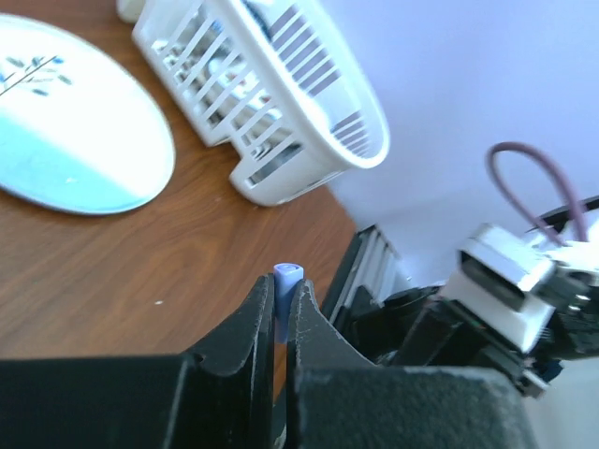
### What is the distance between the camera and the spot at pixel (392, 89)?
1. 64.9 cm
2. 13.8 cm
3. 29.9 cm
1

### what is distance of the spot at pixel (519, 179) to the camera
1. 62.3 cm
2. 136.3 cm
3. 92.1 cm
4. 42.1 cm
1

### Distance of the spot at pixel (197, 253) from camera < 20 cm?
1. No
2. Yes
1

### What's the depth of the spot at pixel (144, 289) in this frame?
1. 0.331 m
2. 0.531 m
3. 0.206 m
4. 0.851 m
1

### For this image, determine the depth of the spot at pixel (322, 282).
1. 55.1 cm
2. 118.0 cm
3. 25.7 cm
1

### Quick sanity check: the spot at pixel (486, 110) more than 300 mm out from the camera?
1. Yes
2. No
1

